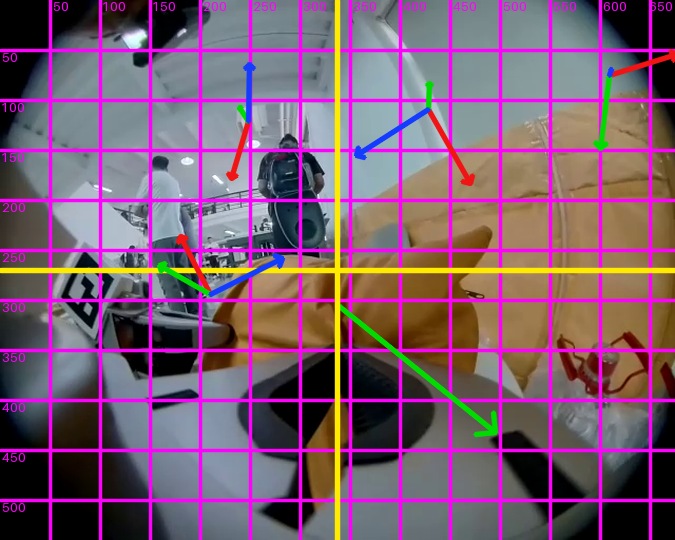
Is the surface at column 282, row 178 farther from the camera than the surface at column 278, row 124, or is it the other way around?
The surface at column 278, row 124
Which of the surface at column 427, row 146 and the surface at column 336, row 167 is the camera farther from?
The surface at column 336, row 167
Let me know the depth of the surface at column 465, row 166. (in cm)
Around 40.2 cm
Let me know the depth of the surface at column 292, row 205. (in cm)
Around 108.6 cm
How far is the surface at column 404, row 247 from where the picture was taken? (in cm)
Around 66.9 cm
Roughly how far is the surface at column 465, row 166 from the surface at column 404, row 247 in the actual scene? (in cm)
Around 39.8 cm
